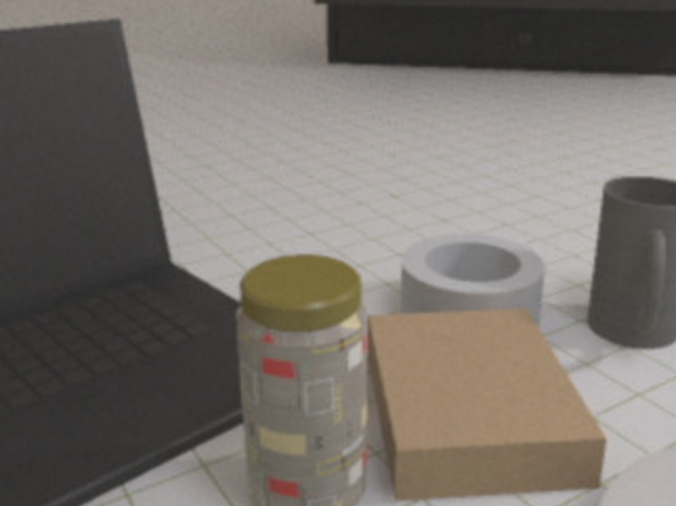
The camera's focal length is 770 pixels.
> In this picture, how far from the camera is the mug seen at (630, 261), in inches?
21.9
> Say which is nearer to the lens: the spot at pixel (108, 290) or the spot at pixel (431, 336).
spot at pixel (431, 336)
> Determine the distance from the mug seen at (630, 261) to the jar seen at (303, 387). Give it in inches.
11.7
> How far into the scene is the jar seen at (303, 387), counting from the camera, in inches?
14.8
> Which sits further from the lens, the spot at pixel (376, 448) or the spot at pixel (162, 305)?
spot at pixel (162, 305)
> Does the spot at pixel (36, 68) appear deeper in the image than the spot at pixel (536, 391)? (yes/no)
Yes.
